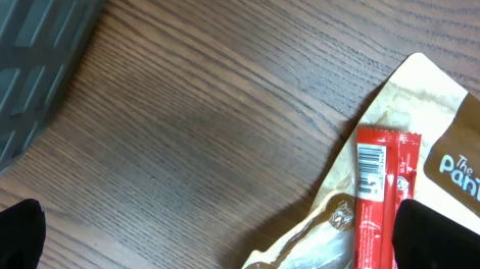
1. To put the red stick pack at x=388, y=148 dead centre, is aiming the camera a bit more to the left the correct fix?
no
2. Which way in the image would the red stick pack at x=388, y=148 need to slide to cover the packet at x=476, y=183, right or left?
right
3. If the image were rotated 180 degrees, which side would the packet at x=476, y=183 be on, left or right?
left
